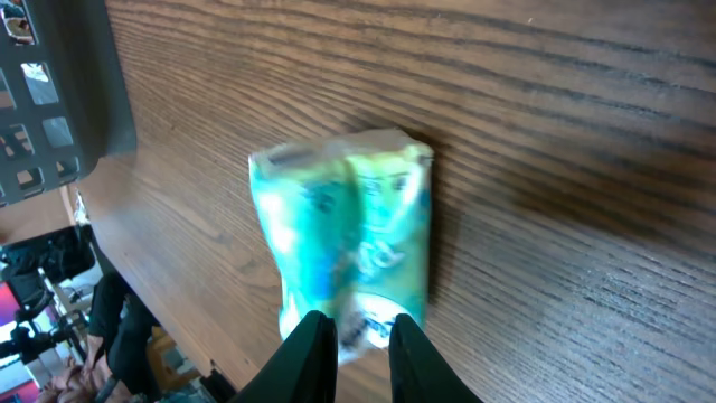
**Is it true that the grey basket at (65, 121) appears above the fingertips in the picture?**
Yes.

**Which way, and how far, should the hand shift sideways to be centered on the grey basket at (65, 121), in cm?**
Roughly 21 cm left for the grey basket at (65, 121).

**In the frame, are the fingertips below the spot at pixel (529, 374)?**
No.

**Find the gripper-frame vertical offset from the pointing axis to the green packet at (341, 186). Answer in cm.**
The up/down offset of the green packet at (341, 186) from the tool axis, in the gripper's own frame, is 3 cm up.

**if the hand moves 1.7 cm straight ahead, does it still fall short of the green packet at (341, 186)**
yes

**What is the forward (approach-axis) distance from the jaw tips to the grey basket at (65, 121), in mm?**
181 mm more.

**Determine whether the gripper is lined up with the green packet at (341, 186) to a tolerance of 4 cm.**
yes

